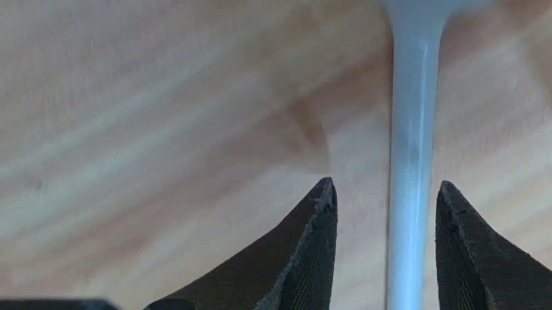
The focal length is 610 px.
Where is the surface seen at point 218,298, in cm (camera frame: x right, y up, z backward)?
(-0.7, -1.8, -8.2)

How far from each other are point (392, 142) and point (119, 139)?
2.57 inches

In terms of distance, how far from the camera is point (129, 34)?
13.6 cm

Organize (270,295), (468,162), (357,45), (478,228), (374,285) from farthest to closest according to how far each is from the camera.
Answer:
1. (374,285)
2. (468,162)
3. (357,45)
4. (478,228)
5. (270,295)

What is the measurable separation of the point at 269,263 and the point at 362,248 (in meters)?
0.08

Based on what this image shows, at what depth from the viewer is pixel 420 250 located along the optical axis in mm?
165

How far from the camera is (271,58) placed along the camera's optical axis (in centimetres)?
14.0

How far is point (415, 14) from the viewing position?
0.13 m

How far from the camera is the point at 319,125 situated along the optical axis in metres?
0.15

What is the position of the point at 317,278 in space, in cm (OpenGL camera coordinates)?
(0.7, -2.0, -10.2)

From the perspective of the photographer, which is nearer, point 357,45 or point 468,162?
point 357,45

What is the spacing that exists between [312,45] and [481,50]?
1.63 inches

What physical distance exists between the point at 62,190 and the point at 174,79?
4.1 centimetres

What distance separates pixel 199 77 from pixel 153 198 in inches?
1.42

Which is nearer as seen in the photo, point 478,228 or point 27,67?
point 478,228

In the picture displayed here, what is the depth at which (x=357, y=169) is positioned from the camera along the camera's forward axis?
159 millimetres

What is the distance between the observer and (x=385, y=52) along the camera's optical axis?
141 mm

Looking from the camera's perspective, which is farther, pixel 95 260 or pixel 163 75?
pixel 95 260

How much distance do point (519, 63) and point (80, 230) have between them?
0.12 meters

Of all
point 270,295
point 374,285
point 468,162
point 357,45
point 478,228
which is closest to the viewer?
point 270,295

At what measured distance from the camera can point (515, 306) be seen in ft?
0.24

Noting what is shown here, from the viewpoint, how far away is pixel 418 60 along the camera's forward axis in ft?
0.45

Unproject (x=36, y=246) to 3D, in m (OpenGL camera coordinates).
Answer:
(-0.059, -0.023, -0.168)
